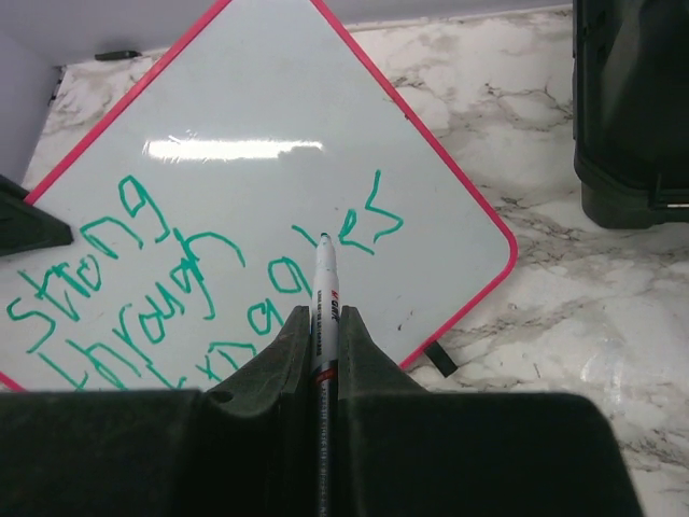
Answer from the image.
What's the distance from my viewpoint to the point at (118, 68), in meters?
approximately 0.615 meters
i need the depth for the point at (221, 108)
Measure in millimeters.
approximately 292 millimeters
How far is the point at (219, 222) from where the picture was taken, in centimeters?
approximately 31.1 centimeters
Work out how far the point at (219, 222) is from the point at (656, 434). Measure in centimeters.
approximately 34.2 centimeters
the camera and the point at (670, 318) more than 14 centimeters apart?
yep
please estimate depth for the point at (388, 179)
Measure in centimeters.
approximately 31.1 centimeters
